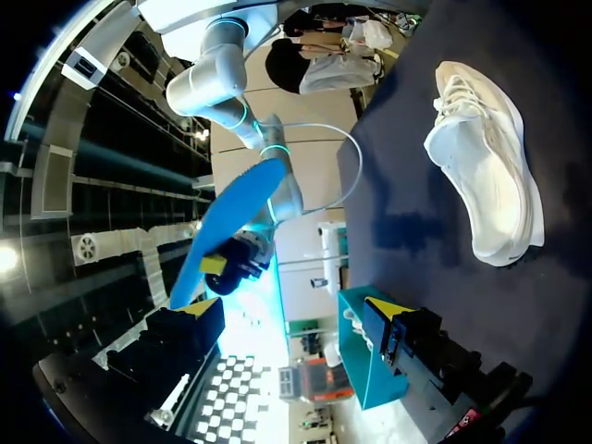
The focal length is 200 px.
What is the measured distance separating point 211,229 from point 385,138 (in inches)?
20.30

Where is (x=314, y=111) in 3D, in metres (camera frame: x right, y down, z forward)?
(0.247, -1.383, 2.057)

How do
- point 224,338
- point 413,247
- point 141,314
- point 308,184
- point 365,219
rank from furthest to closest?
1. point 141,314
2. point 308,184
3. point 224,338
4. point 365,219
5. point 413,247

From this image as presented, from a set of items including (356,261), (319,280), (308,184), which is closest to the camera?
(356,261)

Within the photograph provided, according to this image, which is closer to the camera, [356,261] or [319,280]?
[356,261]

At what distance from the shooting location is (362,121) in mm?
608

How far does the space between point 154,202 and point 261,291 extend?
196.19 inches

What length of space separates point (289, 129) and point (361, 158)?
166.9 cm

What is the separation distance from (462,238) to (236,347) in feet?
5.801

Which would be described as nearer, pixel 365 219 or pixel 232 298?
pixel 365 219

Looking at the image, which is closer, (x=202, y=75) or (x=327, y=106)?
(x=202, y=75)

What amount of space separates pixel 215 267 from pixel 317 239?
6.821ft

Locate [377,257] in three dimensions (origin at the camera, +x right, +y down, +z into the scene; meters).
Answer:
(0.294, 0.110, 0.642)

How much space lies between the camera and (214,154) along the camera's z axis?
205.4 cm

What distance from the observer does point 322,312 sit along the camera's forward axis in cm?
254.5

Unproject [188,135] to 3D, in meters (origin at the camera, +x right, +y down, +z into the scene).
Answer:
(-3.722, -3.190, 5.601)

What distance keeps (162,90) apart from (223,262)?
638.2cm

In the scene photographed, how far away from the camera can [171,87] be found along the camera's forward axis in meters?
0.285

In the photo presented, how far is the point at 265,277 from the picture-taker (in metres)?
1.513

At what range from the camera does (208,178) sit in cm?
629.2

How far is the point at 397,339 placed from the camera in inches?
2.56

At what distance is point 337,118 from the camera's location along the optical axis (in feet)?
6.834

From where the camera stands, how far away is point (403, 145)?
0.401 meters
